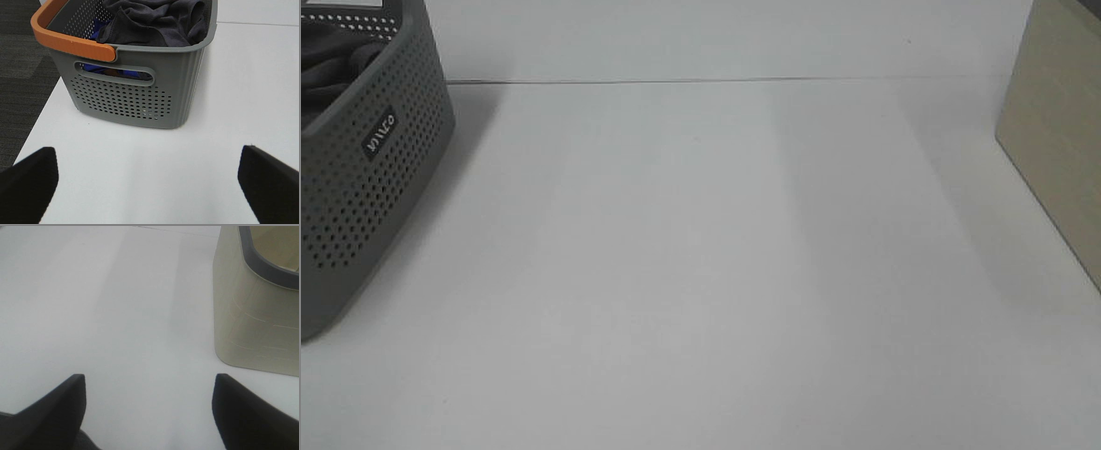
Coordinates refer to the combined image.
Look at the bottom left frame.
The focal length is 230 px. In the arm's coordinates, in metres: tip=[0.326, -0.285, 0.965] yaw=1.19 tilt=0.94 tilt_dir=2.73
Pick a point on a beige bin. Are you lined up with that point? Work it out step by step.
Beige bin: pixel (251, 319)
Going straight down, the gripper lands at: (136, 447)
Gap right in the image ~ 0.141 m
Gap up in the image ~ 0.136 m
Image right, in the arm's axes = (cos(yaw), sin(yaw)) = (cos(1.19), sin(1.19)) = (0.372, 0.928)
Image up, in the arm's axes = (-sin(yaw), cos(yaw)) = (-0.928, 0.372)
Move = gap right * image right + gap up * image up = 0.141 * (0.372, 0.928) + 0.136 * (-0.928, 0.372) = (-0.074, 0.181) m
Goal = tip + move = (0.326, -0.285) + (-0.074, 0.181) = (0.252, -0.104) m
Length of the move = sqrt((-0.074)**2 + 0.181**2) = 0.196 m
Lined up (within 0.02 m)? 0.196 >= 0.02, so no
